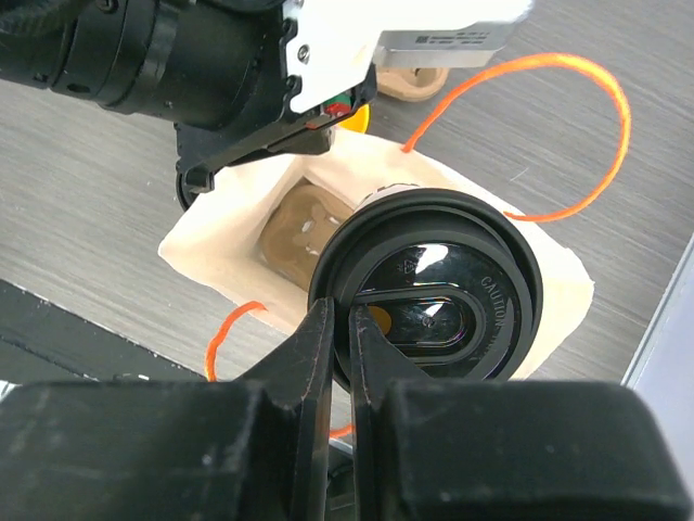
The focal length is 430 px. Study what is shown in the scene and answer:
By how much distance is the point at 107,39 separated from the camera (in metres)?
0.12

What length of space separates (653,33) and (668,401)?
0.45 meters

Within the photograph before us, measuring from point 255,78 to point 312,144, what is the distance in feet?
0.31

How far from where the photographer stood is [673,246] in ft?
1.74

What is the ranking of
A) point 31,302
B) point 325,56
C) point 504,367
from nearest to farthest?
point 325,56, point 504,367, point 31,302

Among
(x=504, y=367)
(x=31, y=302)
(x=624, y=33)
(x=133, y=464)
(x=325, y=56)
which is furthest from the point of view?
(x=624, y=33)

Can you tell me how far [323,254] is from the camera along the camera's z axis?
0.15 m

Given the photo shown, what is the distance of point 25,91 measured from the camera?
0.48 metres

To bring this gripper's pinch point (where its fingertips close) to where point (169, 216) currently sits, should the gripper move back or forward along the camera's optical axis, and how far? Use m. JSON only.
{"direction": "forward", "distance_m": 0.347}

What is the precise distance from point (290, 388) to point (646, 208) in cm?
60.3

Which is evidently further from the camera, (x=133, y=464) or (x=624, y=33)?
(x=624, y=33)

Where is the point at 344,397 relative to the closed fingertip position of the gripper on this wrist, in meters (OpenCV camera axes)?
(-0.003, 0.148, 0.362)

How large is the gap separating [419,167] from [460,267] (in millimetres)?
127

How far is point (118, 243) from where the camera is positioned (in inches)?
19.42

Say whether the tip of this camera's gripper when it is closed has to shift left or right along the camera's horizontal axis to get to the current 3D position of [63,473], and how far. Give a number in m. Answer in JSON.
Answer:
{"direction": "left", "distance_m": 0.018}

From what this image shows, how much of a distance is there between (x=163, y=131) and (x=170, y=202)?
83 millimetres

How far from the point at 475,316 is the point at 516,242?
0.098 feet

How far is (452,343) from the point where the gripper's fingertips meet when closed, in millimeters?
41

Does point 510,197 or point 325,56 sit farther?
point 510,197

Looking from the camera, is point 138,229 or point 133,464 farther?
point 138,229

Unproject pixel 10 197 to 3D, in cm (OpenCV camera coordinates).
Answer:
(-39.1, -7.3, 48.5)

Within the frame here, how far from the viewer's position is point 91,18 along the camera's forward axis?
115mm

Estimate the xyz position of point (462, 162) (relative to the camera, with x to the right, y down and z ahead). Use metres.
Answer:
(0.138, -0.119, 0.515)

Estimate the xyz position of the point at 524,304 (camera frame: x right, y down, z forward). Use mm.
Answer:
(61, 15, 146)

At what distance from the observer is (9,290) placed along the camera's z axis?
486 mm

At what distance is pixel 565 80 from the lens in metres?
0.52

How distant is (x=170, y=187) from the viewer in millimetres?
495
